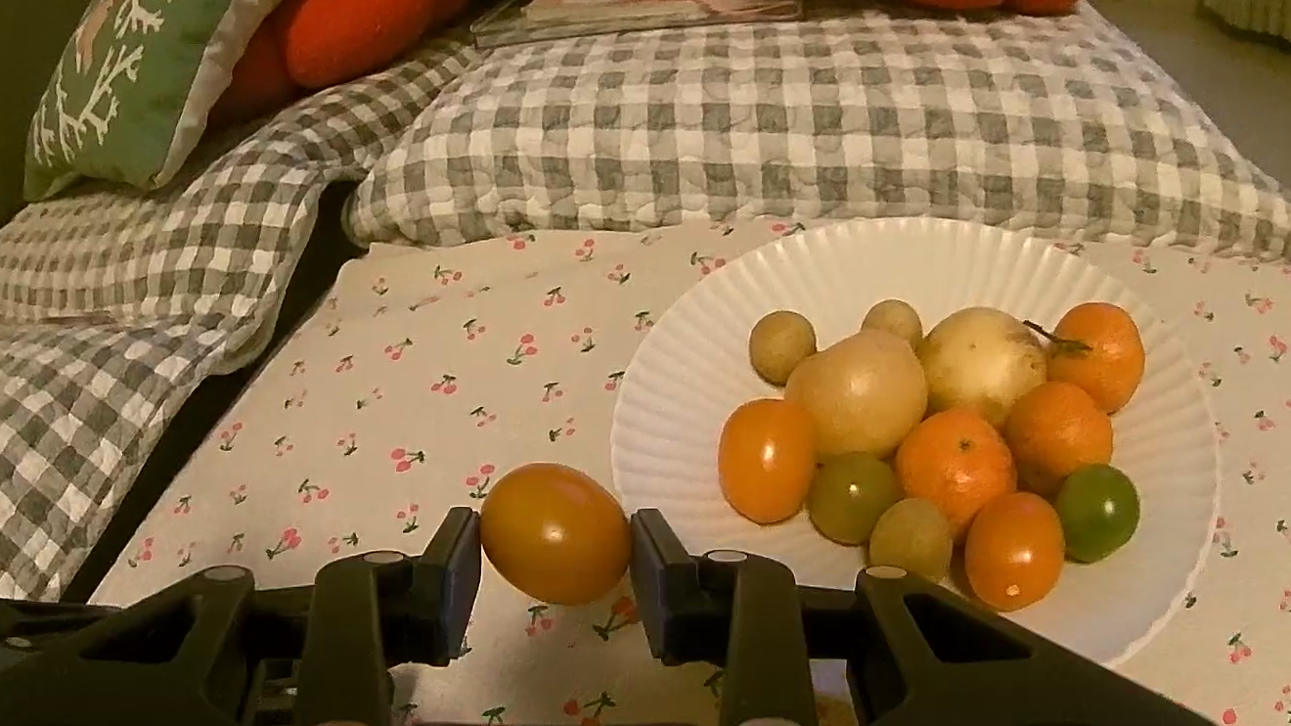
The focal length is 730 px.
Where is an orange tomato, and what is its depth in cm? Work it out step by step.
Pixel: (556, 531)
Endpoints: (490, 490), (621, 578)
Size in the image = √((621 − 490)² + (578 − 490)²) = 158 px
Actual size ≈ 3.1 cm
Distance from the camera = focal length × actual size / size in the image = 730 × 3.1 / 158 = 14.3 cm
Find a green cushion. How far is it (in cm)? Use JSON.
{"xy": [138, 36], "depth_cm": 42.3}
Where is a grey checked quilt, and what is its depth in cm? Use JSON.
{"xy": [756, 135], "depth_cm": 35.6}
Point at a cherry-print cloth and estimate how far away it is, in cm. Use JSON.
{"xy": [403, 396], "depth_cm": 34.3}
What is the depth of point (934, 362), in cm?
22.2
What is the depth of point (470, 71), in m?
0.49
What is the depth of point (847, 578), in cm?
19.8
